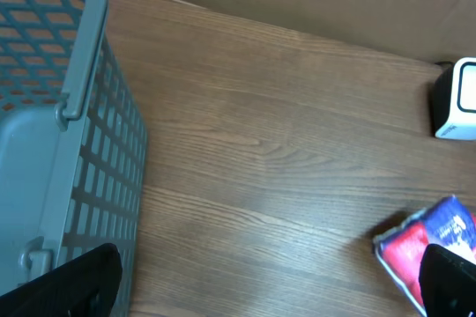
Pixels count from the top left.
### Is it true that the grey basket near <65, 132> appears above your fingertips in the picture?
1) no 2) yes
2)

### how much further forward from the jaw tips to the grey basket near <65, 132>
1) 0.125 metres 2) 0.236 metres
1)

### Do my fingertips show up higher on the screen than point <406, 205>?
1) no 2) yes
1)

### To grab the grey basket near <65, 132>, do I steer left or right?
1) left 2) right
1)

